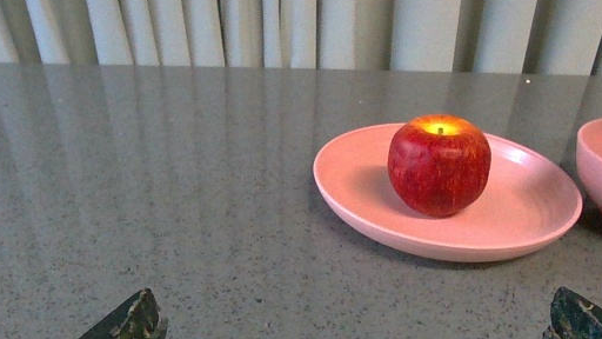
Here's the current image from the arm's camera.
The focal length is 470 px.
<question>Distance from the jaw tips to the apple along the approach axis? Answer in a sentence.</question>
<answer>Counting only the direction the gripper points, the apple is ahead of the jaw tips by 8.0 inches.</answer>
<question>In 3D, how far are the fingertips from the plate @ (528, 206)? Answer in a sentence.</question>
<answer>The straight-line distance between the gripper tips and the plate is 11.7 inches.</answer>
<question>Left of the end effector or right of it, where's the apple? Answer in a sentence.</question>
<answer>The lateral correction needed for the apple is to the right.</answer>
